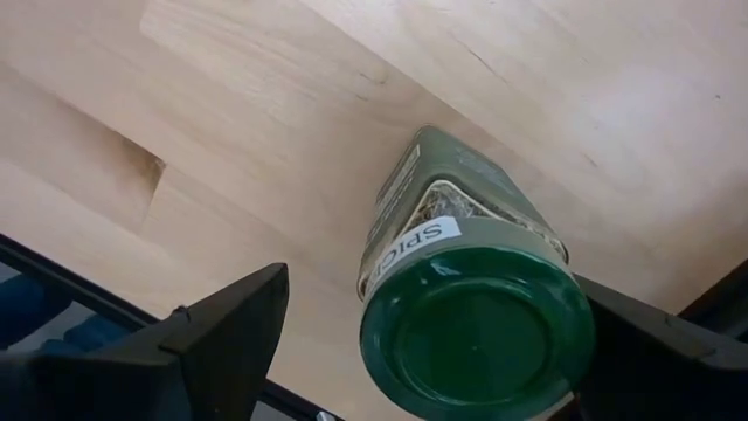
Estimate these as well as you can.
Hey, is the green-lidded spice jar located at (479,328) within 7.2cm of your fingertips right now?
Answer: yes
